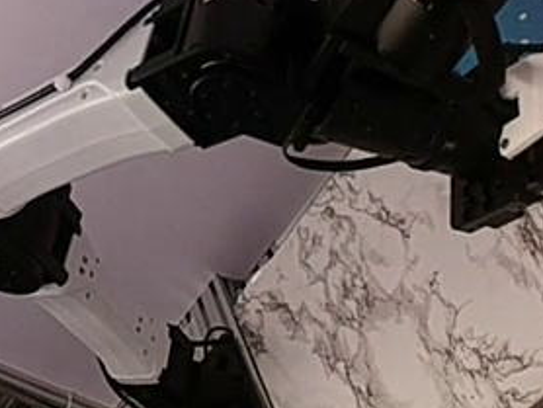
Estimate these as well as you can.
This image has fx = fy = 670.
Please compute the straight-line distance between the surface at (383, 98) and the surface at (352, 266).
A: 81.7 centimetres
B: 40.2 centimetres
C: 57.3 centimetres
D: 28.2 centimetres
B
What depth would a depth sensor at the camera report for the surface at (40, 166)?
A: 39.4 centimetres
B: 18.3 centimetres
A
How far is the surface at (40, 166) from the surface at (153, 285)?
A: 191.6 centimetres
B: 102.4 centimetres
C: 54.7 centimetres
C
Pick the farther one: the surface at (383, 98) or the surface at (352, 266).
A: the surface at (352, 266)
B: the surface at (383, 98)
A
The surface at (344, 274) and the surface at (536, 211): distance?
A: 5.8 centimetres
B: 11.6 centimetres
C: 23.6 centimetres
C
